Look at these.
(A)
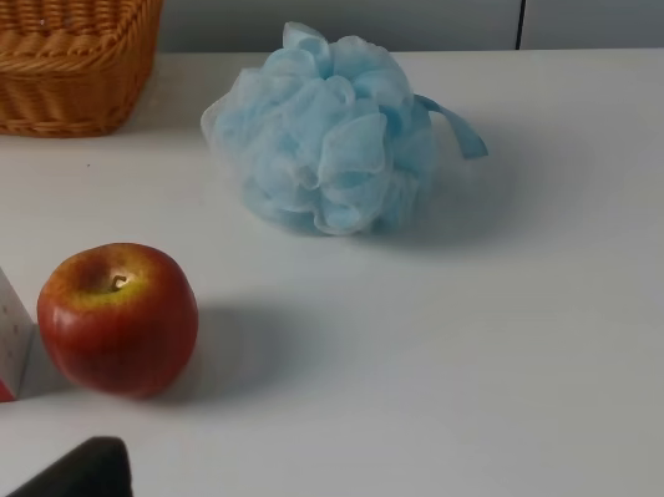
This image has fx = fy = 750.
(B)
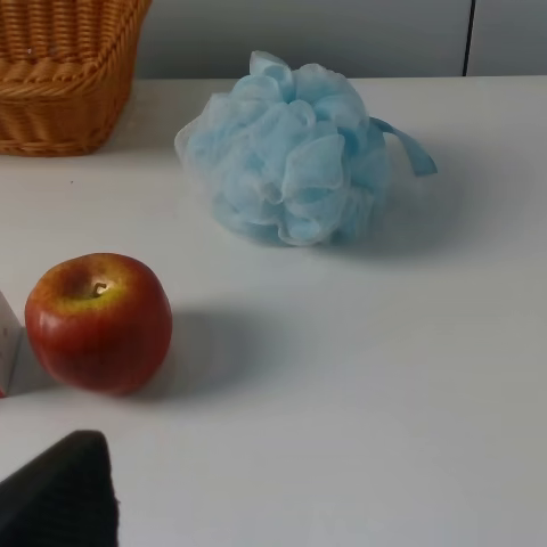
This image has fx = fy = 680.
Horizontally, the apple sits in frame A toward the left.
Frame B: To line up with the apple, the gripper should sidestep left.
